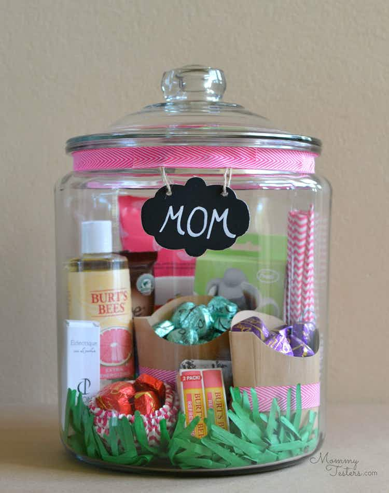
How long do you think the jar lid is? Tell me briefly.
Maybe 21.2cm.
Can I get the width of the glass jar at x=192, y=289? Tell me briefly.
22.7cm, roughly.
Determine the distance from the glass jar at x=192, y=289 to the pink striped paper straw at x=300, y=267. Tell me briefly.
Around 10.1cm, point to point.
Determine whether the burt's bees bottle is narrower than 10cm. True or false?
True.
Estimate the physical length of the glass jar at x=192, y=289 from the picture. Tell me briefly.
34.6cm, roughly.
